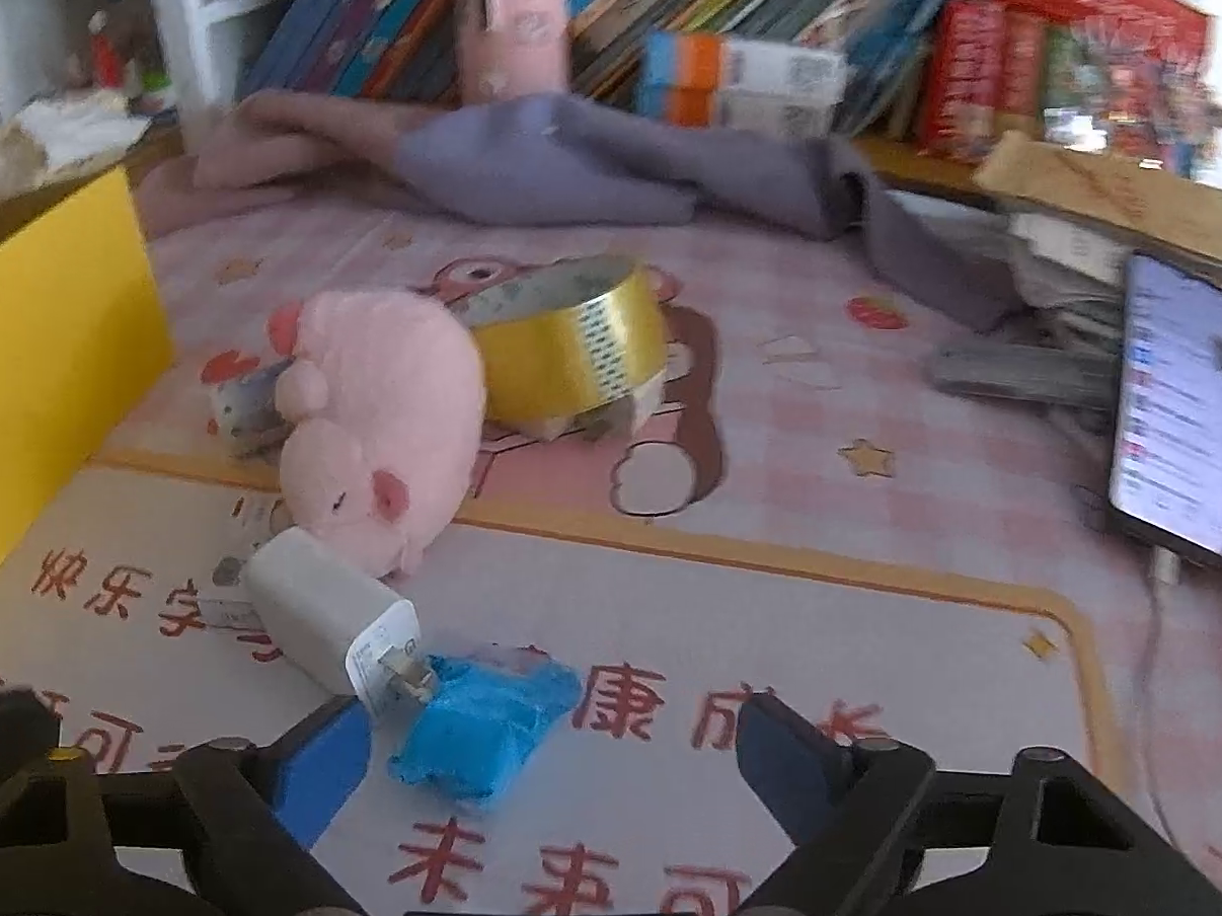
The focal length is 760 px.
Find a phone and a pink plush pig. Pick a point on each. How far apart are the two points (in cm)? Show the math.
Phone: at (1177, 415), depth ≈ 25.7 cm
Pink plush pig: at (377, 421), depth ≈ 24.1 cm
Gap across the image ≈ 34.8 cm
Depth gap = 25.7 − 24.1 = 1.6 cm
Total distance = √(gap across the image² + depth gap²) = √(34.8² + 1.6²) = 34.8 cm
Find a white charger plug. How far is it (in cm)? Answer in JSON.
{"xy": [326, 628], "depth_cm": 20.4}
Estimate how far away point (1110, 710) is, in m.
0.21
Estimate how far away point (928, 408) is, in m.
0.33
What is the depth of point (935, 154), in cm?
50.3
